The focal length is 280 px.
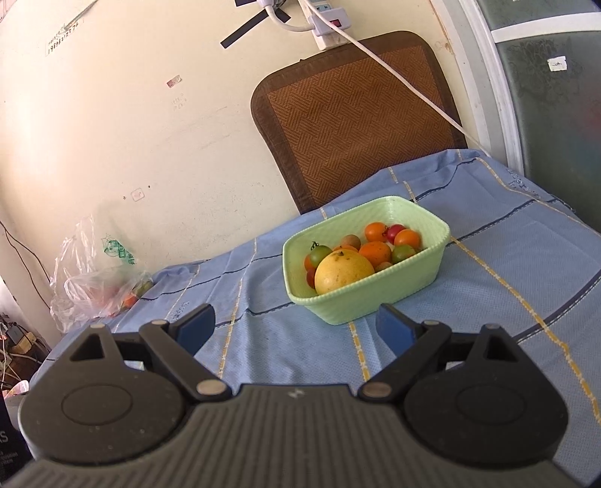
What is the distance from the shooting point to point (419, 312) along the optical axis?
0.789 ft

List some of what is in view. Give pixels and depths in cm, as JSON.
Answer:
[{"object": "basket", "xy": [413, 279], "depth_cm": 24.7}, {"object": "tomato", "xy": [394, 233], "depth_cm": 33.4}]

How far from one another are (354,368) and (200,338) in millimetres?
157

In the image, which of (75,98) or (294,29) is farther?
(75,98)

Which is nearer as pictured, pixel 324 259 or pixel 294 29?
pixel 324 259

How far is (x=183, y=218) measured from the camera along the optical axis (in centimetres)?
58.5

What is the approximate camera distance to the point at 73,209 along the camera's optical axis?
0.570 metres

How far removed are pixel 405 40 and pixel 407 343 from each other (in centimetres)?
54.8

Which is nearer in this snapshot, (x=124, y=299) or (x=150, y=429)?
(x=150, y=429)

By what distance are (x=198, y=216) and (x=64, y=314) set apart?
1.587 ft

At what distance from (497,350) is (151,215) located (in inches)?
25.75

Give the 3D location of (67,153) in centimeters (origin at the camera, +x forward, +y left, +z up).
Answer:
(50.7, 57.1, 22.0)

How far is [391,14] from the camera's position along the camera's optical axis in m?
0.391

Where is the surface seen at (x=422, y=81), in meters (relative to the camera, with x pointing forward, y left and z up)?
(0.437, -0.250, 0.309)

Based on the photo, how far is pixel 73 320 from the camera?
55.5 cm

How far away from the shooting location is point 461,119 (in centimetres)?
47.3

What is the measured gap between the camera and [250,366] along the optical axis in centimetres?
26.2

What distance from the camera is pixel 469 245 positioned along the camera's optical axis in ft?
0.930
